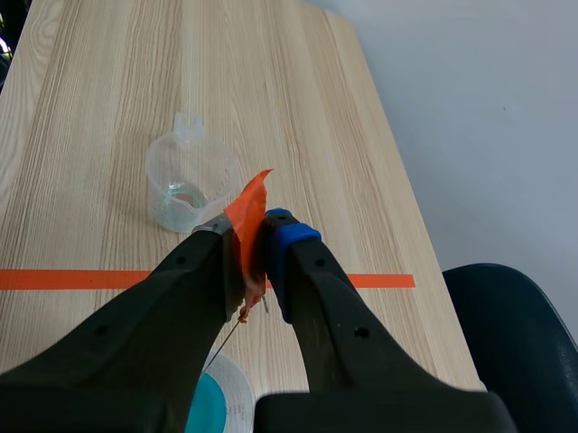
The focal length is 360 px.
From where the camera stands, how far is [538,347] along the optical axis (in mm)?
496

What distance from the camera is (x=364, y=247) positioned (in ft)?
1.709

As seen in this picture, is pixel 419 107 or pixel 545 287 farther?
pixel 545 287

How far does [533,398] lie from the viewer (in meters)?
0.475

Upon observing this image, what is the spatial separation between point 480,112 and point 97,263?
88.9 centimetres

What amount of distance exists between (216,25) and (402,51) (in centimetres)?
46.3

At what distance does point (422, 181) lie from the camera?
107.5cm

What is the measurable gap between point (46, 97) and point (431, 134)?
868mm

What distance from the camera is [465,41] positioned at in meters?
0.783

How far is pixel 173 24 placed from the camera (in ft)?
1.929

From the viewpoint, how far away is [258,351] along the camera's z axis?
38.6 centimetres

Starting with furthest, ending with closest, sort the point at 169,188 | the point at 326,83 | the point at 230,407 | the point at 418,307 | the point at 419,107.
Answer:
the point at 419,107 > the point at 326,83 > the point at 418,307 > the point at 169,188 > the point at 230,407

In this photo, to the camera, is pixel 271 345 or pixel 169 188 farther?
pixel 169 188

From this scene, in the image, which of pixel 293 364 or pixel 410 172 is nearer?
pixel 293 364

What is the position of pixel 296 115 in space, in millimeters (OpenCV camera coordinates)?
(4, -170, 606)

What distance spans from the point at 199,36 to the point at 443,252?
1.026m

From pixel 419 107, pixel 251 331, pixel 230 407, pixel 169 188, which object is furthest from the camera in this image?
pixel 419 107

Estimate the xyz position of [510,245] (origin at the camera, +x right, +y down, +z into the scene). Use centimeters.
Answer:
(67.2, 9.8, 108.7)

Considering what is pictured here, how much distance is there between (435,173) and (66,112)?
36.34 inches

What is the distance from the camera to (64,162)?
398mm

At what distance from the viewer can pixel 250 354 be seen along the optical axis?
380mm

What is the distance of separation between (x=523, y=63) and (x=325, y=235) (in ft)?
2.091

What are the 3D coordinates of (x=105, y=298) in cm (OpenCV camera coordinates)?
(-18.7, 8.3, 34.7)
